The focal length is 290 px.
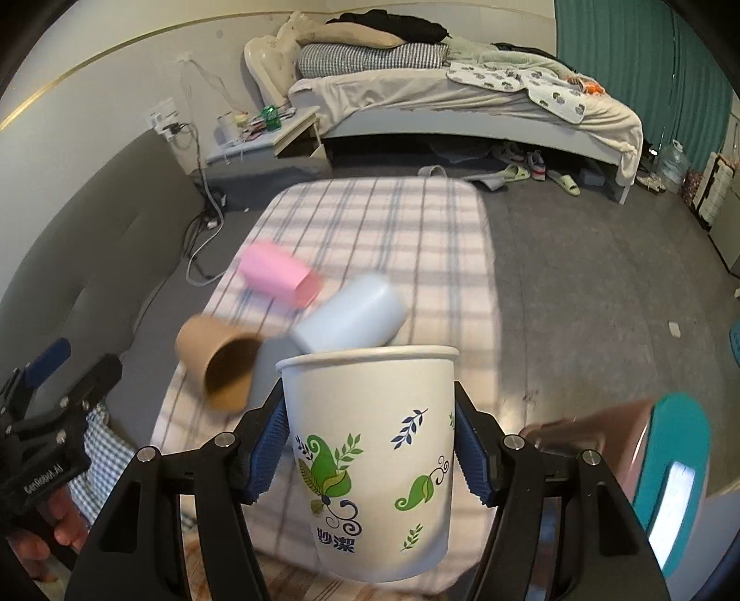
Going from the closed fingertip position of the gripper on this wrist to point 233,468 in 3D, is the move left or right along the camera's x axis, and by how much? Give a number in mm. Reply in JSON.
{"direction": "left", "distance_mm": 39}

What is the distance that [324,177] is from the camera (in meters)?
0.786

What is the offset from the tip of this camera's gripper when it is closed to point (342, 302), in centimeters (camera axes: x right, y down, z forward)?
(-2.6, -4.4, 13.2)

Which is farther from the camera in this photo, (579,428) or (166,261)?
(166,261)

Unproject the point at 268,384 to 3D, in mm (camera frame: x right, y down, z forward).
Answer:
(-84, 62, 223)

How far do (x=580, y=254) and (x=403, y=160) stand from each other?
113.3cm

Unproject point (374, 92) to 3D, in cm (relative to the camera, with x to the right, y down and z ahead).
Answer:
(2.4, -110.1, 113.0)

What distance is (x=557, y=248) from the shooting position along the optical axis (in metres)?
1.005

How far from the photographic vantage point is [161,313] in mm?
684

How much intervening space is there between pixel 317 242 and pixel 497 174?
122.2 centimetres

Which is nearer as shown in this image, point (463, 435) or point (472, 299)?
point (463, 435)

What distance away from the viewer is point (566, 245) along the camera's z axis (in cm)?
100.5

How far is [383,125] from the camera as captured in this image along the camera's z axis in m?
1.253

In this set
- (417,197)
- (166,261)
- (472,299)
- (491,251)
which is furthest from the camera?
(166,261)

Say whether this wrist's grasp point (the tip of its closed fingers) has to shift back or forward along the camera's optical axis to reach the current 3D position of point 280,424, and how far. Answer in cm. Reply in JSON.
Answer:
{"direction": "back", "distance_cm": 3.8}

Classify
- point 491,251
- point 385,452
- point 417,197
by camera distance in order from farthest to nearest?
1. point 417,197
2. point 491,251
3. point 385,452

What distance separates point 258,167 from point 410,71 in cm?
95.4

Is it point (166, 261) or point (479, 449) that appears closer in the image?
point (479, 449)

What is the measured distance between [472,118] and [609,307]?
1062 mm

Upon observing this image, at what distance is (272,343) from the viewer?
0.246m

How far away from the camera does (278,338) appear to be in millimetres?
248

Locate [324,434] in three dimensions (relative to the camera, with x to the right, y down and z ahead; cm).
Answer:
(-1.3, 3.5, 7.6)

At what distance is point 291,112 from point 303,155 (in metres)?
0.239

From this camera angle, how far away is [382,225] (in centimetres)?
42.0

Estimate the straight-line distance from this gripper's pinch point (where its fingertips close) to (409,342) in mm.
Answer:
176

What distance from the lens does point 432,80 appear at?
101.3 centimetres

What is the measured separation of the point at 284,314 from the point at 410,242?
0.198m
